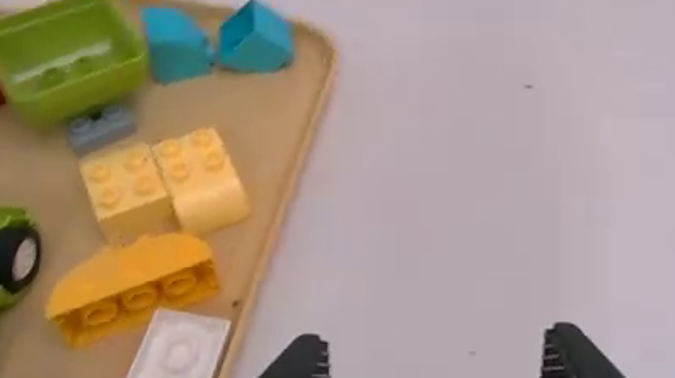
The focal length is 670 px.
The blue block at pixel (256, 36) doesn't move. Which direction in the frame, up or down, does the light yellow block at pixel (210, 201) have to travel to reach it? Up.
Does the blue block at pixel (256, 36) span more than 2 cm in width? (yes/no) Yes.
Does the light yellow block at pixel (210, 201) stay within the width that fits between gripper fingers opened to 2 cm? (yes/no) No.
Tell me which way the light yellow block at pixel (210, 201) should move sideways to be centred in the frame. Right.
